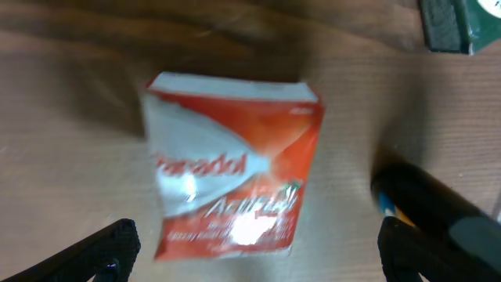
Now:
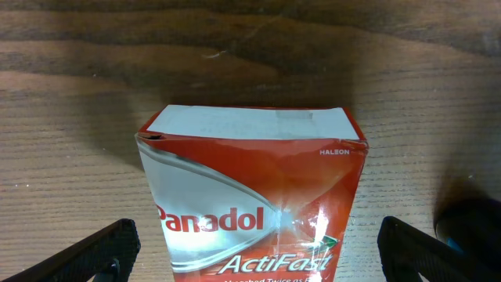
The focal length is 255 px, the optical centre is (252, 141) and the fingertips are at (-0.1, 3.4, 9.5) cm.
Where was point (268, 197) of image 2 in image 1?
[251, 145]
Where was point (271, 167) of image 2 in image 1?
[254, 121]
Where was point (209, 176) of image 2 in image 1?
[205, 127]
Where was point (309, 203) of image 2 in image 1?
[282, 151]
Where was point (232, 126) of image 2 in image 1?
[221, 89]
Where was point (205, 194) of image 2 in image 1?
[201, 142]
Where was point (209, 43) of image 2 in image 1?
[200, 23]
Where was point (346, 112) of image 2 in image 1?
[309, 85]
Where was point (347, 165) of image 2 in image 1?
[311, 122]
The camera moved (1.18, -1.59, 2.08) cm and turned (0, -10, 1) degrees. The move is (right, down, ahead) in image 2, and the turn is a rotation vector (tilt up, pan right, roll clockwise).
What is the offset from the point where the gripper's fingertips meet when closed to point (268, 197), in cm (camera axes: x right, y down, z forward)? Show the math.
In image 1: (251, 145)
Lens distortion: small
Without the rotation = (251, 145) rotated by (0, 10, -1) degrees = (296, 145)
Shift in y = 145 - 197 = -52 px
Pixels from centre = 145 - 141 = 4 px
Depth = (focal length * move down - pixels from centre * move ahead) / shift = (255 * (-1.59) - 4 * 2.08) / (-52) = (-405.45 - 8.32) / (-52) = -413.77 / (-52) = 8.0 cm
Right of the camera = (x - centre x) * depth / focal length = (268 - 252) * 8.0 / 255 = 0.5 cm
Down from the camera = (y - centre y) * depth / focal length = (197 - 141) * 8.0 / 255 = 1.8 cm
Offset = (right, down, depth) - fingertips = (0.5, 1.8, 8.0) - (-0.1, 3.4, 9.5) = (0.6, -1.6, -1.5) cm
Would closing now pinch that exact spot? no
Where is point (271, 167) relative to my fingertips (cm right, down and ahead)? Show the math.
In image 1: (254, 121)
Lens distortion: small
Without the rotation = (254, 121) rotated by (0, 10, -1) degrees = (299, 120)
Shift in y = 120 - 167 = -47 px
Pixels from centre = 120 - 141 = -21 px
Depth = (focal length * move down - pixels from centre * move ahead) / shift = (255 * (-1.59) - (-21) * 2.08) / (-47) = (-405.45 - (-43.68)) / (-47) = -361.77 / (-47) = 7.7 cm
Right of the camera = (x - centre x) * depth / focal length = (271 - 252) * 7.7 / 255 = 0.6 cm
Down from the camera = (y - centre y) * depth / focal length = (167 - 141) * 7.7 / 255 = 0.8 cm
Offset = (right, down, depth) - fingertips = (0.6, 0.8, 7.7) - (-0.1, 3.4, 9.5) = (0.7, -2.6, -1.8) cm
Would closing now pinch that exact spot? no
